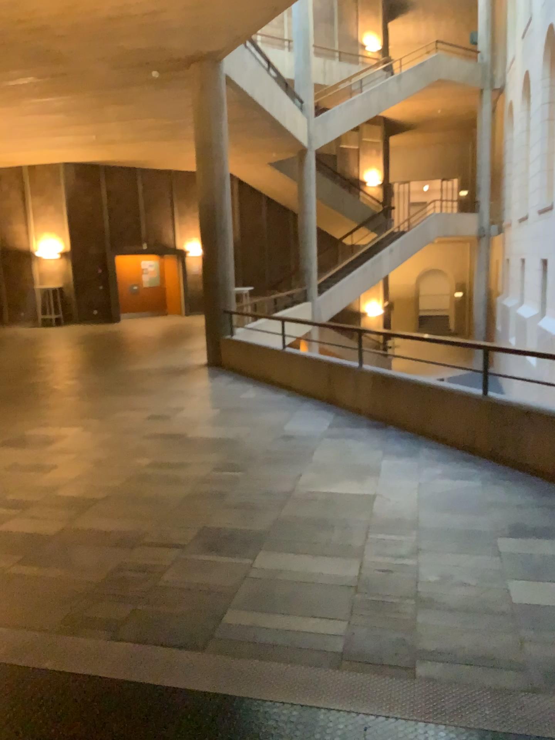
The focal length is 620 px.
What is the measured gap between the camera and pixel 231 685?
7.96ft

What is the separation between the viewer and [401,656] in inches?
103

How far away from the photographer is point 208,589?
3.18 metres

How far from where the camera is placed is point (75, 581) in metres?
3.30

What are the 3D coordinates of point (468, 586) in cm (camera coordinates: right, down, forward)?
(97, 114, 313)

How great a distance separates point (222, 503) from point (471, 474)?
6.24 ft

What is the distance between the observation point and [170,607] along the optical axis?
3.02 metres

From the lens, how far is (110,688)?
2.44 m

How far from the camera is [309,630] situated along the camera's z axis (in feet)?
9.23

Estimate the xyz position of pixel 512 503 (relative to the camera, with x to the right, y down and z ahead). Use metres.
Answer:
(1.58, 0.95, 4.17)

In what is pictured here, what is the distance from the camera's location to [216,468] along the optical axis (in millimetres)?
4977

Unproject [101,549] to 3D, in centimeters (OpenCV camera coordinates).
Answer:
(-103, 110, 366)

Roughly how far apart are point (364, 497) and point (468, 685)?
6.45 ft

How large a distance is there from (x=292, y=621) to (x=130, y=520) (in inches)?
61.7

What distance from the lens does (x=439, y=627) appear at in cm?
280

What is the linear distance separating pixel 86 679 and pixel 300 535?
1.60 meters
